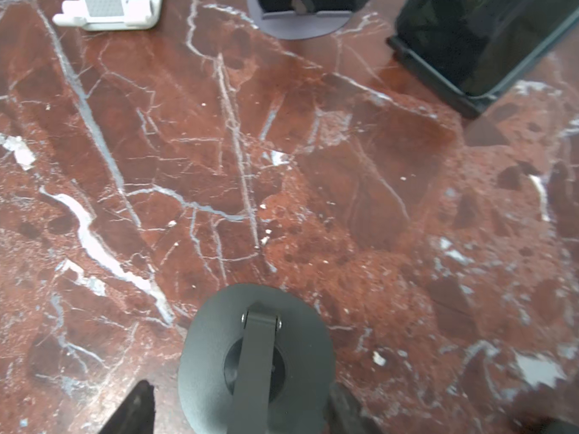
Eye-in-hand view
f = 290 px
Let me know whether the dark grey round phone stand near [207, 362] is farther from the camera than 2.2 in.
Yes
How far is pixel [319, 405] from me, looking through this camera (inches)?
5.6 in
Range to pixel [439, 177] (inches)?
7.8 in
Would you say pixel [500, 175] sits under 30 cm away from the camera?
Yes
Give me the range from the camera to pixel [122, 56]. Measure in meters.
0.206 m
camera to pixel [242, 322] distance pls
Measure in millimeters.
147 mm
